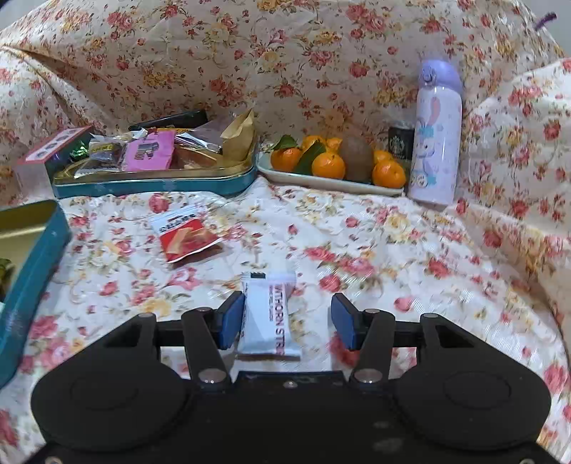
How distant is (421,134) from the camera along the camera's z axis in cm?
28.9

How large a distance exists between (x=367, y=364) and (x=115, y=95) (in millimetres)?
550

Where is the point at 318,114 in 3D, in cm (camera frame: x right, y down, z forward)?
(4.1, -18.8, 38.7)

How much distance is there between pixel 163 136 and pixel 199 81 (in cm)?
12.8

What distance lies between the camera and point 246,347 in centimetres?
11.7

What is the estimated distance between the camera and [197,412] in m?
0.04

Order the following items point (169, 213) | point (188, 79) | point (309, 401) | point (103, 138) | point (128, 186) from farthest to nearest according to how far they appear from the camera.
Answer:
point (188, 79) → point (103, 138) → point (128, 186) → point (169, 213) → point (309, 401)

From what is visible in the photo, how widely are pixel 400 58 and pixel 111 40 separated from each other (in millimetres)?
453

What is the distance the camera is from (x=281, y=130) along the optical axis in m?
0.42

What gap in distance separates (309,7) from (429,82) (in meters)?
0.19

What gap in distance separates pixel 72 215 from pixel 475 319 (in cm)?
40.5

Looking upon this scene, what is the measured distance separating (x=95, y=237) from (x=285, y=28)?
0.35 metres

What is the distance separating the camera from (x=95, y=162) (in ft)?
0.83

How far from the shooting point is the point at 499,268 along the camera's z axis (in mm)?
208

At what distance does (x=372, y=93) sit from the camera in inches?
13.50

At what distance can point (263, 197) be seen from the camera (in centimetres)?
27.5

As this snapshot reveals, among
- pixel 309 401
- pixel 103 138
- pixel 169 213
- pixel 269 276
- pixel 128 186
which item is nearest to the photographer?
pixel 309 401

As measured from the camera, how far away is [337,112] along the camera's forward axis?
0.38 meters

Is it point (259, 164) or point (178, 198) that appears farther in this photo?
point (259, 164)

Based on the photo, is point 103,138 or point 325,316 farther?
point 103,138

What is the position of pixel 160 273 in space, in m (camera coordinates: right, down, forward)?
(-0.100, 0.030, 0.183)

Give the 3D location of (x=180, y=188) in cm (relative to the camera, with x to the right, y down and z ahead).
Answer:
(-12.2, -5.0, 26.8)

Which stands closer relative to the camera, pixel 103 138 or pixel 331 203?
pixel 331 203
